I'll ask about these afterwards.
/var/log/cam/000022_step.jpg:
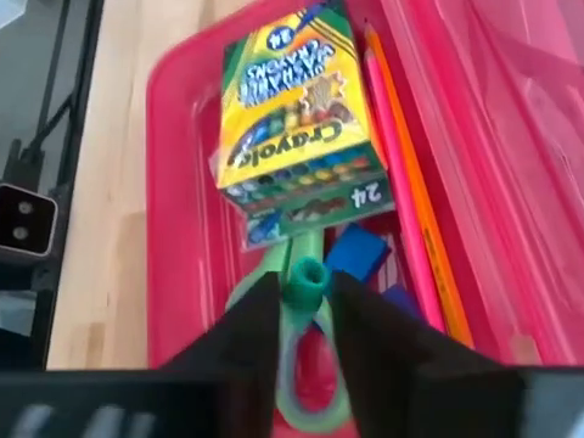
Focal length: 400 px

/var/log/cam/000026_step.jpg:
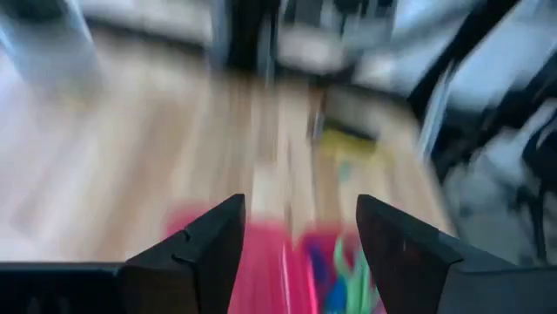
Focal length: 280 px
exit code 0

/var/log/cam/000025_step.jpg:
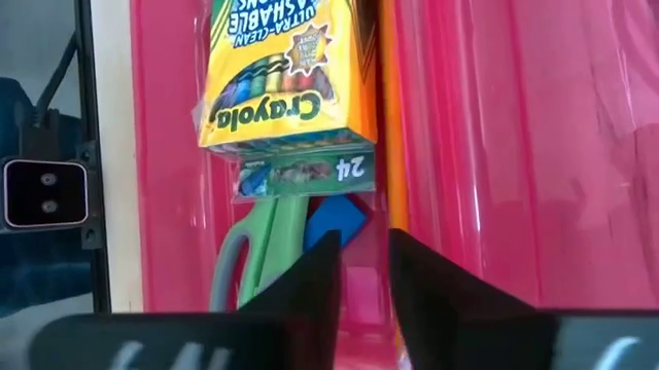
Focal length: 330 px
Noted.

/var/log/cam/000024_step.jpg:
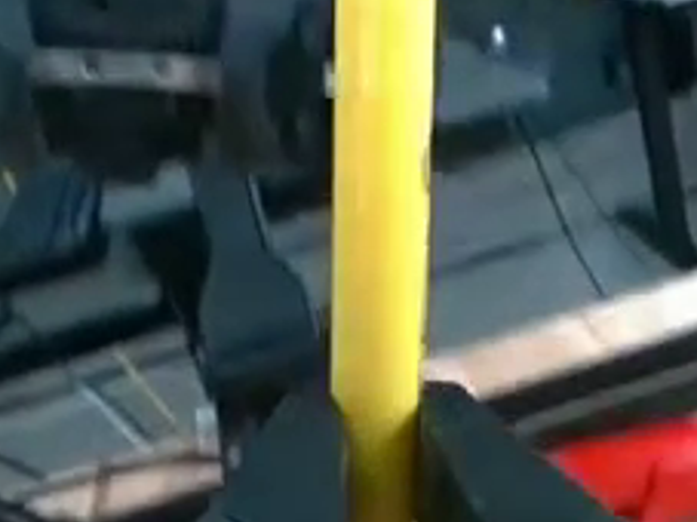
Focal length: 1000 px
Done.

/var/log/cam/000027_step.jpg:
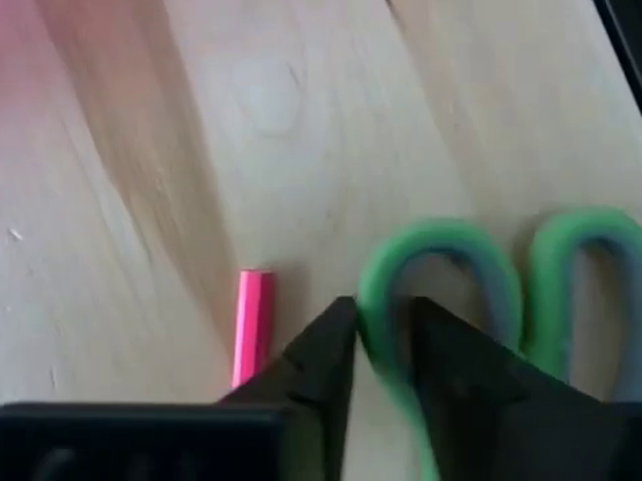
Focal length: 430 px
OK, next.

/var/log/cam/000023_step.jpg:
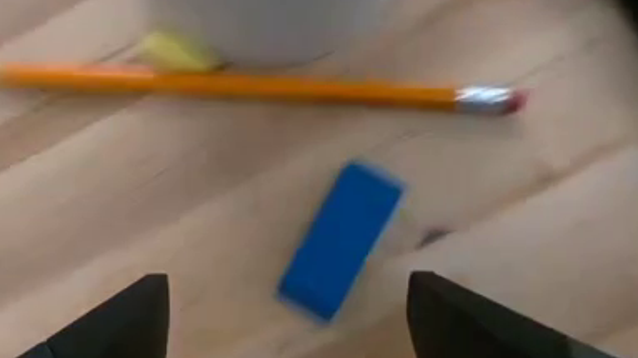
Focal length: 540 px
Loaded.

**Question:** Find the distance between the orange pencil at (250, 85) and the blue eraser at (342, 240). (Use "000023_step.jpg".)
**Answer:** Roughly 5.7cm

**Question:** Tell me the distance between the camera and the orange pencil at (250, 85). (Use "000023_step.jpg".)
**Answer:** Roughly 17.4cm

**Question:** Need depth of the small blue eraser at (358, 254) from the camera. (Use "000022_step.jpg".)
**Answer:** Roughly 17.4cm

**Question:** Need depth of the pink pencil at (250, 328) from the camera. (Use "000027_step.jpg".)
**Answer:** Roughly 10.4cm

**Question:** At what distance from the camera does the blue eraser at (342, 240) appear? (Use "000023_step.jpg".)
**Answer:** Roughly 17.0cm

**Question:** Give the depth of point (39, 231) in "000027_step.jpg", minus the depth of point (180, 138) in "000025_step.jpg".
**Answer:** -6.9cm

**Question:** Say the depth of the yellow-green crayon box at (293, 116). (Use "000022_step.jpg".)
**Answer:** Roughly 17.7cm

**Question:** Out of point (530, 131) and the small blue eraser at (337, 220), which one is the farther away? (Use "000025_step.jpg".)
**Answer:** The small blue eraser at (337, 220)

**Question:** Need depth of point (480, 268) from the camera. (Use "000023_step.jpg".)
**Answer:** Roughly 17.0cm

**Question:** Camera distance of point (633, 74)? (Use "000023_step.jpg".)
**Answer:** Roughly 17.8cm

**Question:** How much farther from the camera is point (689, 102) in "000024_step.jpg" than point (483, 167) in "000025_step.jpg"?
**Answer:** 356.7cm

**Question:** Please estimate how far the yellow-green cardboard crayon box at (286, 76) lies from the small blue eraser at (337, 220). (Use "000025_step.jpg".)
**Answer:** Roughly 6.0cm

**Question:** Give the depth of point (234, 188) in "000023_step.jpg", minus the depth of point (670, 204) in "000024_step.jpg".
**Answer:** -249.8cm

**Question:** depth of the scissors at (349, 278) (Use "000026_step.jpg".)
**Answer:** Roughly 34.7cm

